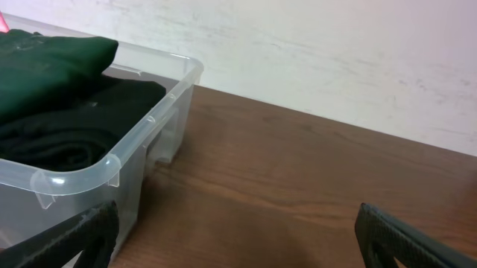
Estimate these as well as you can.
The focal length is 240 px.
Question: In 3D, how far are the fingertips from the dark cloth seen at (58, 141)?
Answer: Approximately 15.9 cm.

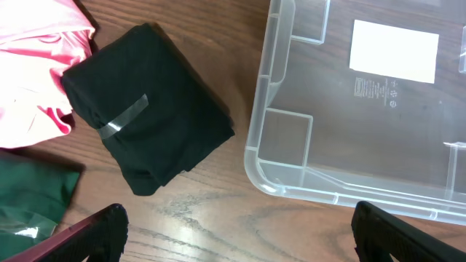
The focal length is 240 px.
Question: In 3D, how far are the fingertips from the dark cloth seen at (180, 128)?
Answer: Approximately 18.6 cm.

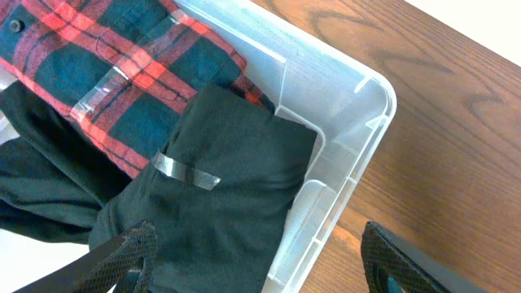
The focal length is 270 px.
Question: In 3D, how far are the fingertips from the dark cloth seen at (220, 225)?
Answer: Approximately 11.3 cm.

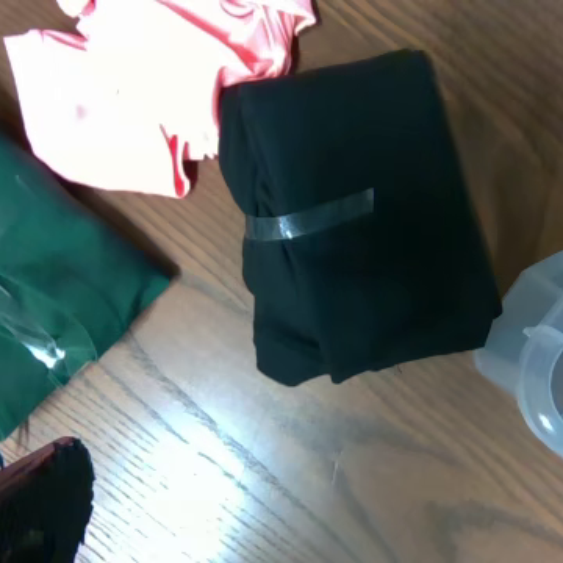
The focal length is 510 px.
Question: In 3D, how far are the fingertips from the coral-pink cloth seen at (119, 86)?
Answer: Approximately 27.0 cm.

